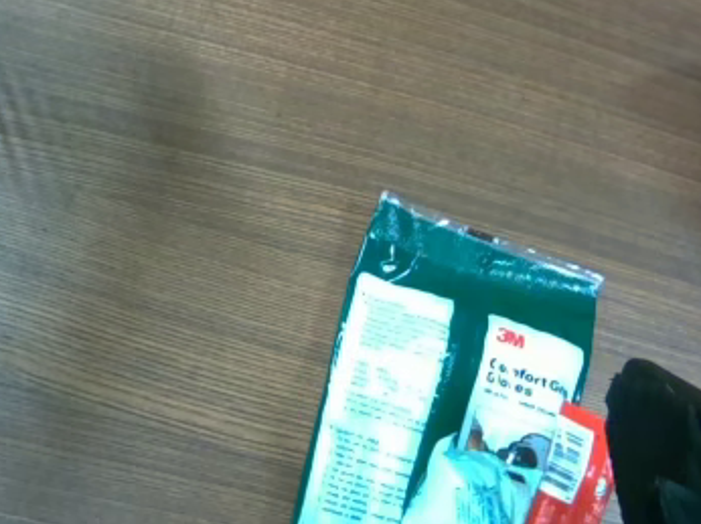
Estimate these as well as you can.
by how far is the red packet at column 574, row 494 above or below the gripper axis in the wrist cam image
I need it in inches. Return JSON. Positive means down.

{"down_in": 8.6}

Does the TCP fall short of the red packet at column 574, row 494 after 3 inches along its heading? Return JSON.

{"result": true}

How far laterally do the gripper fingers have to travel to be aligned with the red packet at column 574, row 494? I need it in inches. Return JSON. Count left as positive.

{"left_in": -6.1}

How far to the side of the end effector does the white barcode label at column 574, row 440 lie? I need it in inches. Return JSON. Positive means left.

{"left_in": -6.2}

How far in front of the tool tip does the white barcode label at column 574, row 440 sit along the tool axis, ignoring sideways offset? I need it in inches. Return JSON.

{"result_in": 6.6}

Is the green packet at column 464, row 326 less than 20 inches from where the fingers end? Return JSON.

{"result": true}

